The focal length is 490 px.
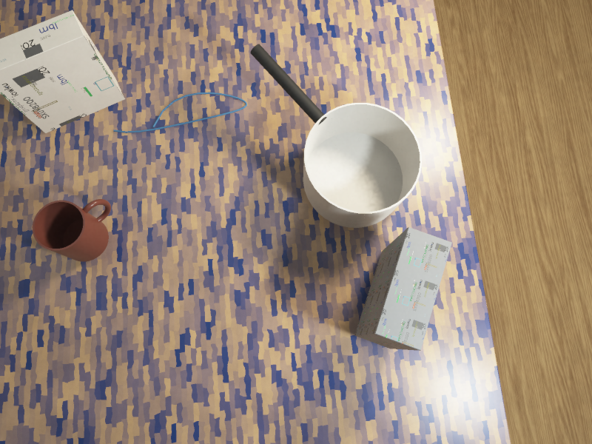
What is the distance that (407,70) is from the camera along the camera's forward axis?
99.5cm

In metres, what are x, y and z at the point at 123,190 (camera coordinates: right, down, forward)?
(-0.324, -0.059, 0.918)

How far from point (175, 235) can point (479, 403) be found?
615mm

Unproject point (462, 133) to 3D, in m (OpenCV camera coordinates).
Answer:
(0.610, -0.325, 1.791)

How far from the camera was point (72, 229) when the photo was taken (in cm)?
89.4

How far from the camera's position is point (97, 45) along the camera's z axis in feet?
3.247

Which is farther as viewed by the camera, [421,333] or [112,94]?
[112,94]

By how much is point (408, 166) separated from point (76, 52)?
59.6 centimetres

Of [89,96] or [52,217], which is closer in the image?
[52,217]

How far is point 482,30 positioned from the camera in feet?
6.227

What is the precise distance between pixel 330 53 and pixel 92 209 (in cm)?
56.0

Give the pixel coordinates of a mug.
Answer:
[68, 226]

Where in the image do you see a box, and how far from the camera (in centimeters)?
[404,291], 68.9 centimeters

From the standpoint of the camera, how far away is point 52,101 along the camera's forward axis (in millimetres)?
868

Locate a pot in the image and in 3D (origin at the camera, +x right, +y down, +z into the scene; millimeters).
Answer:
[353, 156], at (111, -127, 943)

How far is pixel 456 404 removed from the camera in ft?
2.765

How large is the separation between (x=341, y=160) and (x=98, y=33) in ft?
1.845

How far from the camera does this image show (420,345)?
672 mm

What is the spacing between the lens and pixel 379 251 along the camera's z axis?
90.4 cm

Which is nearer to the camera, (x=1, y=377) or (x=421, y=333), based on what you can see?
(x=421, y=333)
